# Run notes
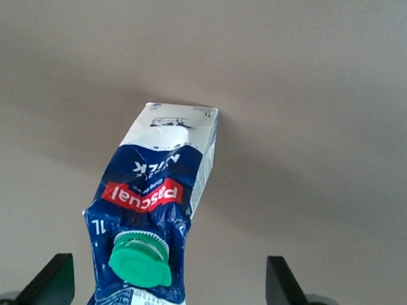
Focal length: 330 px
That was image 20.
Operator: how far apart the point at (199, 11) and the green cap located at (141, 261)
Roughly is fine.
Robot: about 22 cm
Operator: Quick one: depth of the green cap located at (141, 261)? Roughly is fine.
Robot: about 17 cm
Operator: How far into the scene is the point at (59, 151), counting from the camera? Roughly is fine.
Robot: about 37 cm
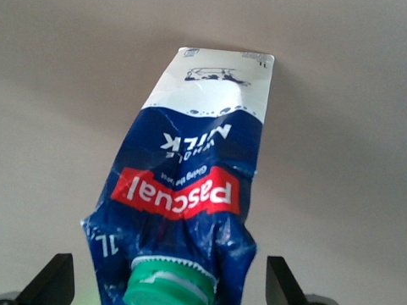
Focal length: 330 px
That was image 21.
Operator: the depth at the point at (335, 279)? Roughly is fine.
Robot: about 38 cm
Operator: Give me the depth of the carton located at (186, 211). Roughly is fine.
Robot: about 12 cm
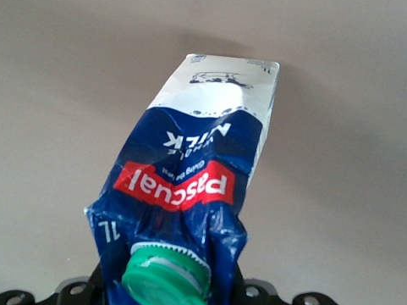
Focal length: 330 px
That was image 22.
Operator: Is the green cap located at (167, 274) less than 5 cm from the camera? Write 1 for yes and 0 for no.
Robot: 0
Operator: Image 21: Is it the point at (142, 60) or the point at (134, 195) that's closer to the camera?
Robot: the point at (134, 195)
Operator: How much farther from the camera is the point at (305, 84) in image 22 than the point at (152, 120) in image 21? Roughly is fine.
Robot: 14 cm
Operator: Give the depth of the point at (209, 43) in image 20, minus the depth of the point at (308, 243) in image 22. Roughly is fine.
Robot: -11 cm
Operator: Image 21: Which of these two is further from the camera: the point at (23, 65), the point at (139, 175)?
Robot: the point at (23, 65)
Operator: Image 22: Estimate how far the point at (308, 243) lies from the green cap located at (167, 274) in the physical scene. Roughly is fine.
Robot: about 35 cm
